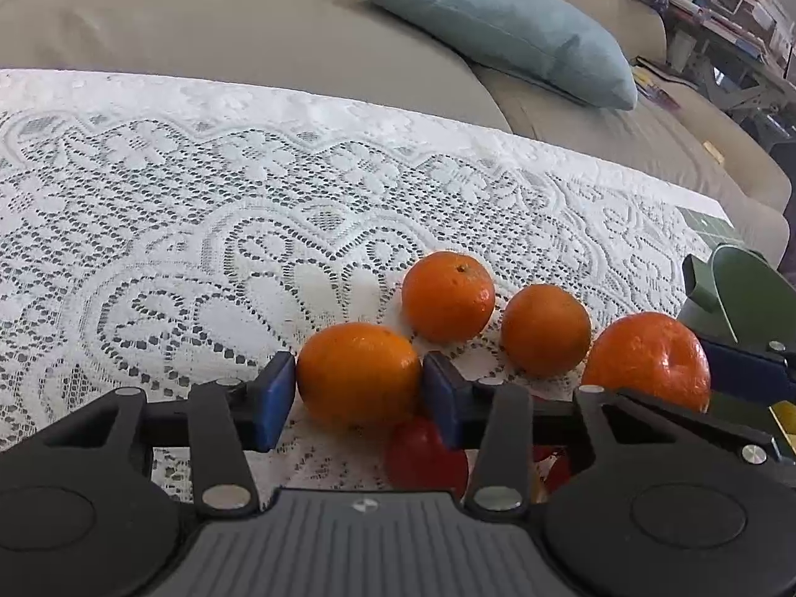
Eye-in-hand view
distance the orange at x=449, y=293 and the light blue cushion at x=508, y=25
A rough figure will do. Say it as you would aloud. fifty-three centimetres
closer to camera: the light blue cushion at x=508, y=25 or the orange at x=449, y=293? the orange
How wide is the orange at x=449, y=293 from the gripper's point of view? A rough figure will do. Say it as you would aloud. four centimetres
